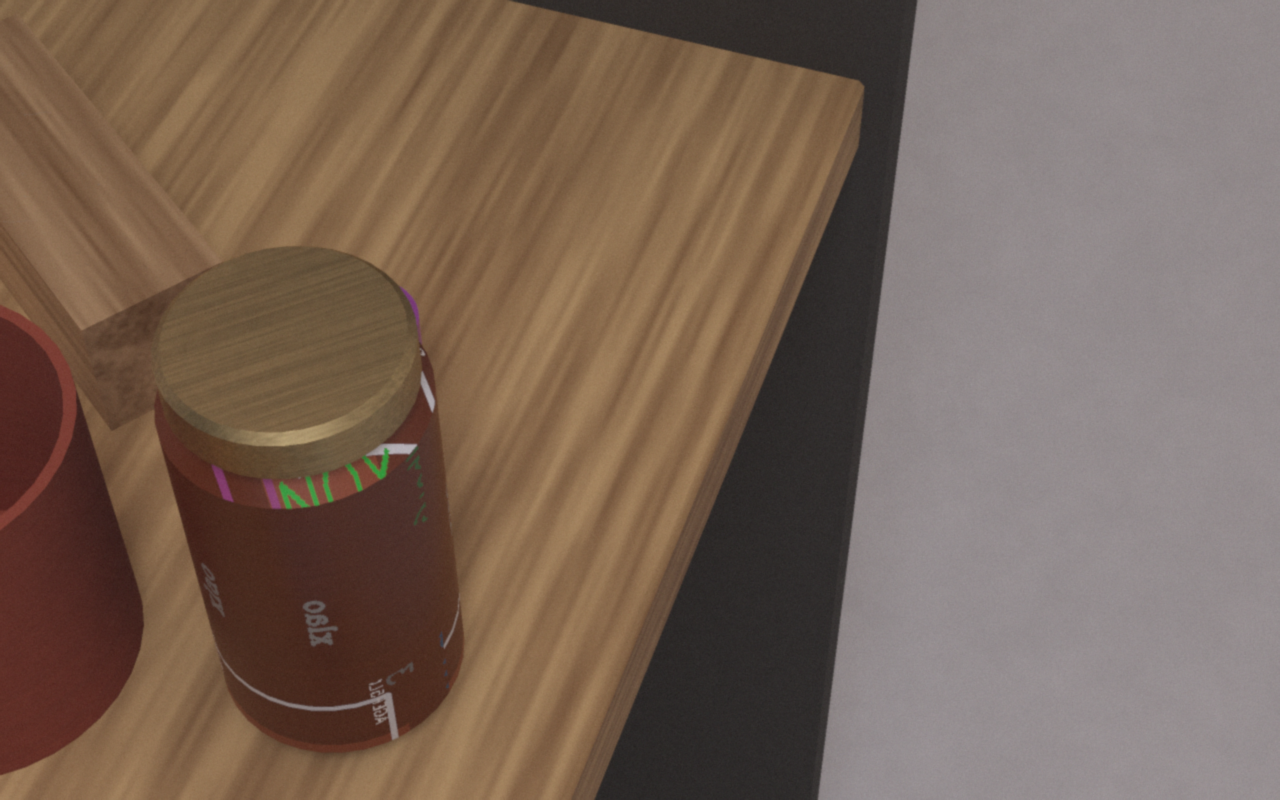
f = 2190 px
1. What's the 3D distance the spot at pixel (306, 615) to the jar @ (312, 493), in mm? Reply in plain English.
Approximately 42 mm.
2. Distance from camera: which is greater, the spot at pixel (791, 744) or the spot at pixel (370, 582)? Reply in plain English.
The spot at pixel (791, 744) is farther.
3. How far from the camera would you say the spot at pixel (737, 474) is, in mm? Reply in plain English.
Close to 873 mm.
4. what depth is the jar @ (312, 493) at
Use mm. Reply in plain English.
Close to 457 mm.
